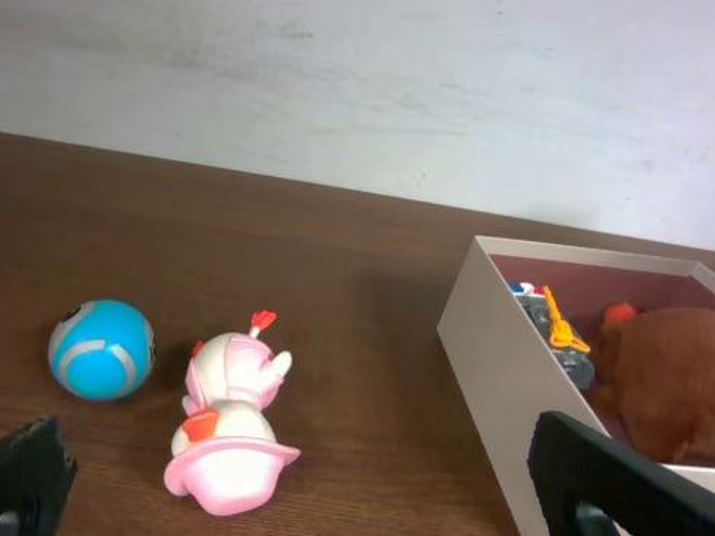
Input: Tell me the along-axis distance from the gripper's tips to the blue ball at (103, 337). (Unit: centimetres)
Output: That'd be 15.1 cm.
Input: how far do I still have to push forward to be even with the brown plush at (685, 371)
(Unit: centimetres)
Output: About 17.4 cm.
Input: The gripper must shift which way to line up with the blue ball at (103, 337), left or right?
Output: left
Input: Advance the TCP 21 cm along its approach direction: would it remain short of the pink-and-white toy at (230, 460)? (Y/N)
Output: N
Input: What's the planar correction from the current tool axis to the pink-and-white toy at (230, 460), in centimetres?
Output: Move 3.5 cm left and 10.9 cm down.
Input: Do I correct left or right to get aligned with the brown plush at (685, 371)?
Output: Easy: right.
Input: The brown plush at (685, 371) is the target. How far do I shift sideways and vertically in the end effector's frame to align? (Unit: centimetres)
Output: You'd move 24.2 cm right and 12.0 cm down.
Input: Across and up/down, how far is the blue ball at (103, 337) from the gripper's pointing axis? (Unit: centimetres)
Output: Shift 11.1 cm left and 7.8 cm down.
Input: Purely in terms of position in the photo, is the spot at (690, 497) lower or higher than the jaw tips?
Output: The spot at (690, 497) is lower in the photo.
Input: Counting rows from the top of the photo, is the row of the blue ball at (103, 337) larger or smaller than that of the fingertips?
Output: The row number is smaller for the blue ball at (103, 337).
